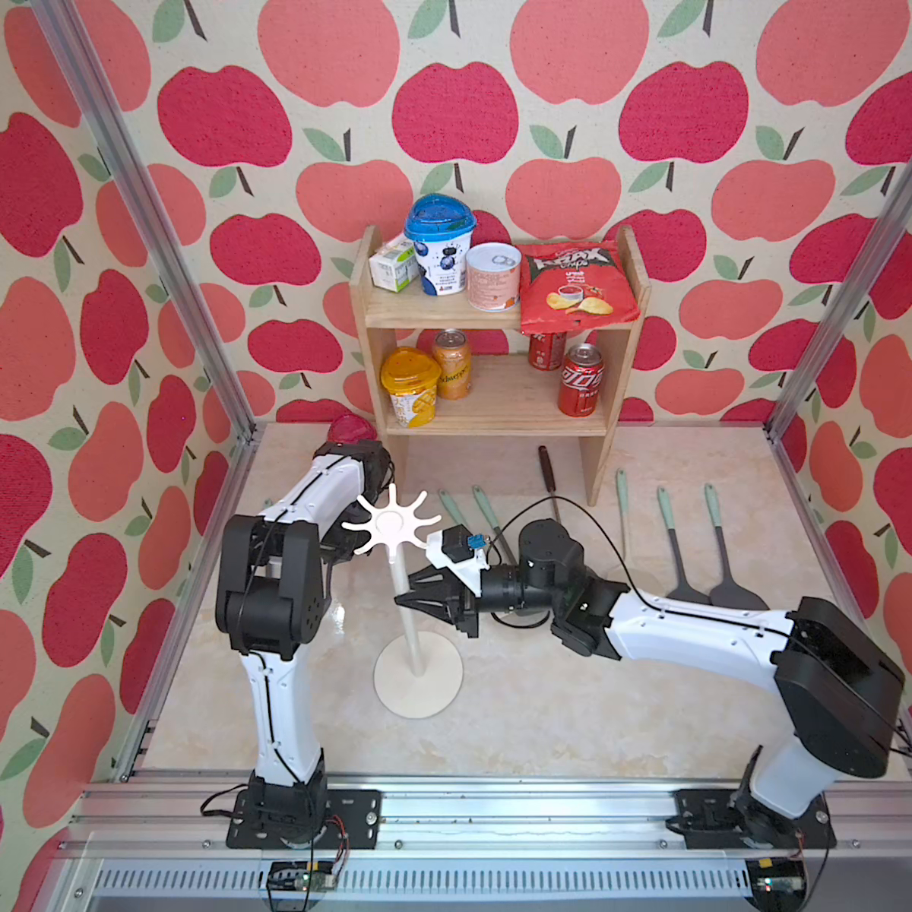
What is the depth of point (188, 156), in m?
0.85
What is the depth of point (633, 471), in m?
1.16
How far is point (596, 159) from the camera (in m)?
0.87
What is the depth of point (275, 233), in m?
0.94
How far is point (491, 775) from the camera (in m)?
0.80
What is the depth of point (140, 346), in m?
0.90
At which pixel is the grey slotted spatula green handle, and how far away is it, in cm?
(729, 594), 96.8 cm
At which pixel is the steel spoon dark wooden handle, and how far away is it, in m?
(544, 455), 1.167 m
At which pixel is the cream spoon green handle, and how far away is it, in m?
(622, 489), 1.113 m
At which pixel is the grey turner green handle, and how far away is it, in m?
(683, 592), 0.972 m
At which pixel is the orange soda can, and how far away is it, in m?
(451, 346), 0.903 m
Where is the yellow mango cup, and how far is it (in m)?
(410, 375), 0.866 m
